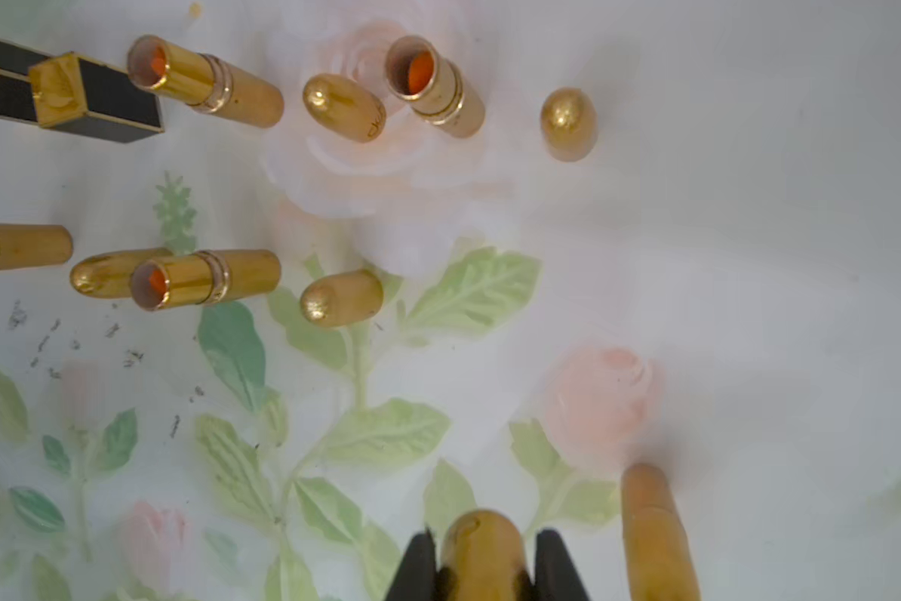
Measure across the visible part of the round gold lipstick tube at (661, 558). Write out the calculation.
True size ≈ 1.8 cm
Edges: (626, 566), (689, 553)
Size in pixels = √((689 - 626)² + (566 - 553)²) = 64 px
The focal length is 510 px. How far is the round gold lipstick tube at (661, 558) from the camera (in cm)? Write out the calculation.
Depth = focal length × true size / size in pixels = 510 × 1.8 / 64 = 14.3 cm
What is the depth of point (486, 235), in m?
0.200
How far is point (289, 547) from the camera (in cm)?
23.0
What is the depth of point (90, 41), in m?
0.234
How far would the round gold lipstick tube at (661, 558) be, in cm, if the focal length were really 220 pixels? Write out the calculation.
Depth = focal length × true size / size in pixels = 220 × 1.8 / 64 = 6.2 cm
